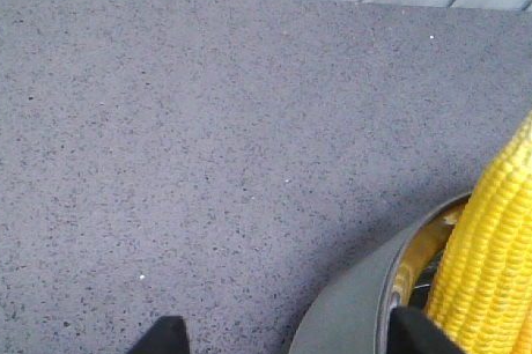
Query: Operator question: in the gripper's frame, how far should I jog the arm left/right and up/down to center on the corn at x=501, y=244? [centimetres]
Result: Right: 10.2 cm and down: 4.5 cm.
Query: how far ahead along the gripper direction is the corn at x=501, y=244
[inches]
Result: ~5.5 in.
